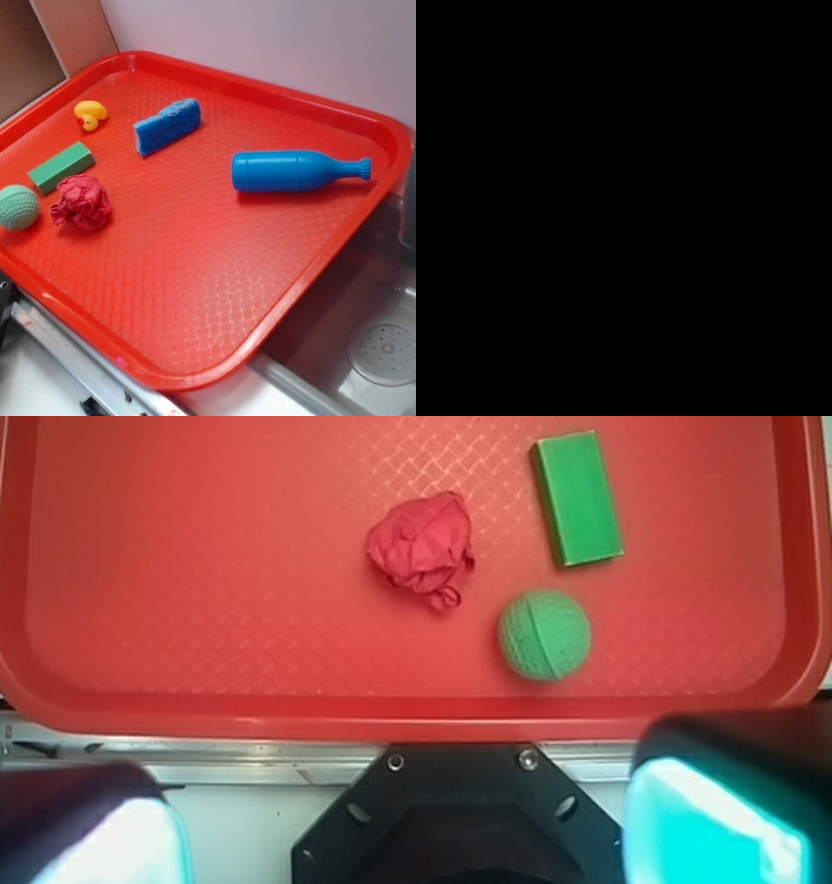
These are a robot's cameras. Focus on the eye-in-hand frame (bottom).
How wide is the crumpled red cloth at 419,550 where the fingers would close on it? Reply in plain English.

A gripper closing on the crumpled red cloth at 419,550 needs an opening of about 4.5 cm.

What width must the gripper clear to close on the green ball at 543,634? Reply in plain English.

Side to side, the width of the green ball at 543,634 is about 3.8 cm.

What depth does the camera see the green ball at 543,634 at? Reply in plain English.

Measured from the camera, the green ball at 543,634 is 24.3 cm away.

